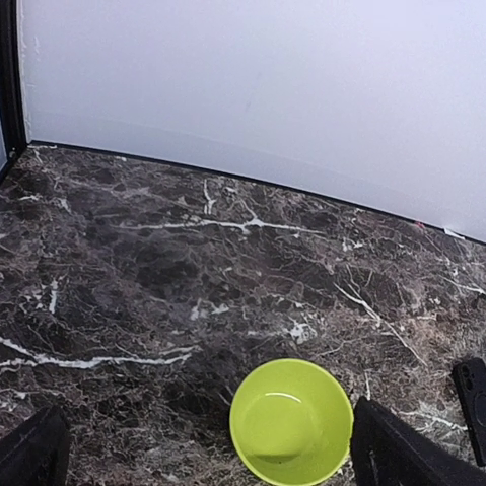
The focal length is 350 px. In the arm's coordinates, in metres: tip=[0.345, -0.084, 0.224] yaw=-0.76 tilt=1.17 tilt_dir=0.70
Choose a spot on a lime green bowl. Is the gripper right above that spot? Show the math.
Lime green bowl: pixel (291, 419)
Spot straight below the gripper: (148, 475)
Error right in the picture ≈ 0.128 m
Error up in the picture ≈ 0.051 m
Picture right, in the arm's axes = (cos(yaw), sin(yaw)) = (cos(-0.76), sin(-0.76)) = (0.725, -0.689)
Picture up, in the arm's axes = (-sin(yaw), cos(yaw)) = (0.689, 0.725)
Move = error right · picture right + error up · picture up = 0.128 · (0.725, -0.689) + 0.051 · (0.689, 0.725) = (0.128, -0.051) m
Target = tip + move = (0.345, -0.084) + (0.128, -0.051) = (0.473, -0.135) m
Length of the move = √(0.128² + (-0.051)²) = 0.138 m
Lined up (within 0.02 m)? 0.138 ≥ 0.02, so no
